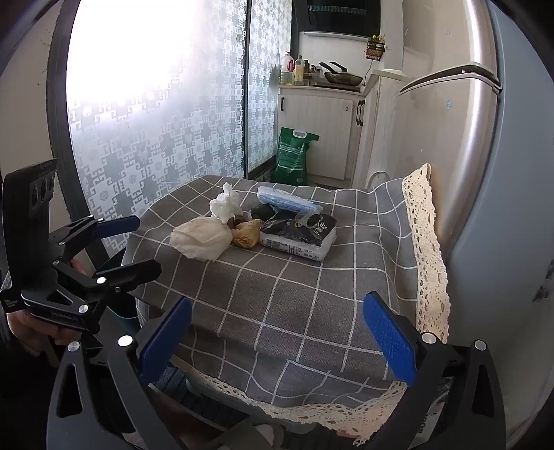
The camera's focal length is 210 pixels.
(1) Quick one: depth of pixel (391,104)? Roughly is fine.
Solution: Maybe 44 centimetres.
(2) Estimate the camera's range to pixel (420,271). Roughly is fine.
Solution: 19 centimetres, roughly.
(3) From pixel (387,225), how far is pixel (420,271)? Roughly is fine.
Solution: roughly 8 centimetres
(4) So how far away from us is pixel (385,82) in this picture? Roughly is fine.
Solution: Estimated at 41 centimetres.
